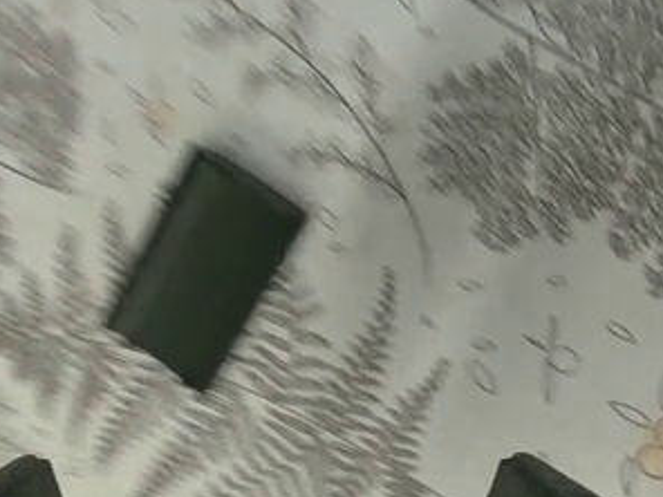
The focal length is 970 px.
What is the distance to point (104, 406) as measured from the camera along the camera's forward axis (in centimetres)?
29.2

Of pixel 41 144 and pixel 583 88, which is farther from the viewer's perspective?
pixel 41 144

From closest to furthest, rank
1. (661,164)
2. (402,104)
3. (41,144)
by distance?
(661,164)
(402,104)
(41,144)

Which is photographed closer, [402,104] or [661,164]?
[661,164]

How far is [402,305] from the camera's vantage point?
257 mm

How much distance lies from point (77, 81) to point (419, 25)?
0.349 ft

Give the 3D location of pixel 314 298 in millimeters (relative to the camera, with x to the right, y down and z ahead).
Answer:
(-5, 14, 266)

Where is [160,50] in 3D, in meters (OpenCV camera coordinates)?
(-0.050, -0.056, 0.283)

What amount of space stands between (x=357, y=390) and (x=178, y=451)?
6.1 centimetres

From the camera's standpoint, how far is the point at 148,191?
0.285 meters

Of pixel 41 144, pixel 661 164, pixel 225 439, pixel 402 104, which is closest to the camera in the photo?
pixel 661 164

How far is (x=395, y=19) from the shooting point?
0.257 m

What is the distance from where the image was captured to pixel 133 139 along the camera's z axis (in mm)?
287

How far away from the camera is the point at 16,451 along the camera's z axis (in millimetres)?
306

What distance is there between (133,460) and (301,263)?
82 millimetres

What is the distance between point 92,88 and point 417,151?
10.3 centimetres

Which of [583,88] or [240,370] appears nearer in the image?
[583,88]

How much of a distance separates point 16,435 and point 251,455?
8.6 cm

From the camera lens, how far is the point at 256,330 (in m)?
0.273

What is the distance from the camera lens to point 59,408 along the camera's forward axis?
11.77 inches

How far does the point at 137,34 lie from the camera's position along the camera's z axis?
0.937 feet

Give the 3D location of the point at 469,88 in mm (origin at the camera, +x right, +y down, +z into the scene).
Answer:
(34, -39, 250)

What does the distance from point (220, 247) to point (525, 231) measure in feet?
0.274
